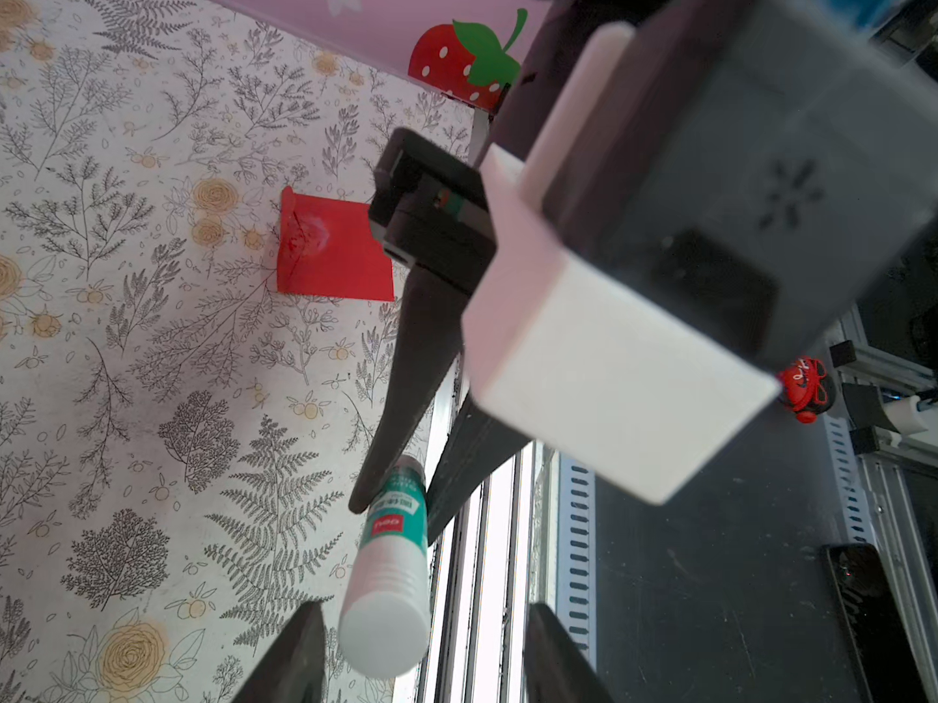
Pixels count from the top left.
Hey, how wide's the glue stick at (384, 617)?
Around 1.8 cm across.
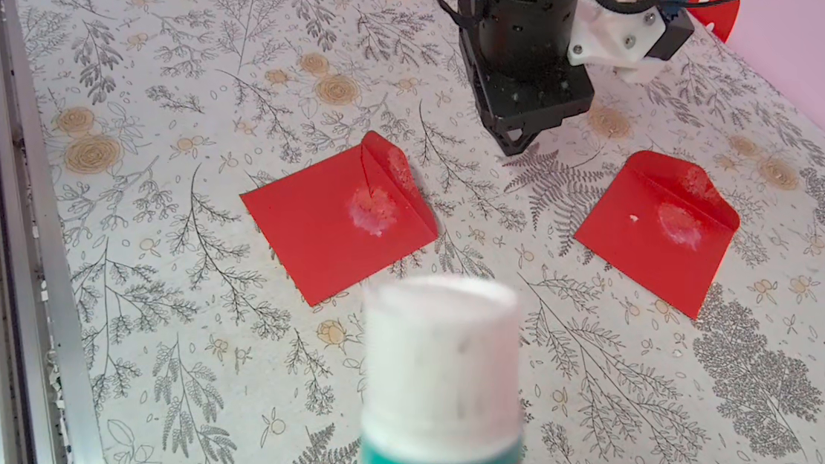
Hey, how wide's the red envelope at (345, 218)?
Around 11.2 cm across.
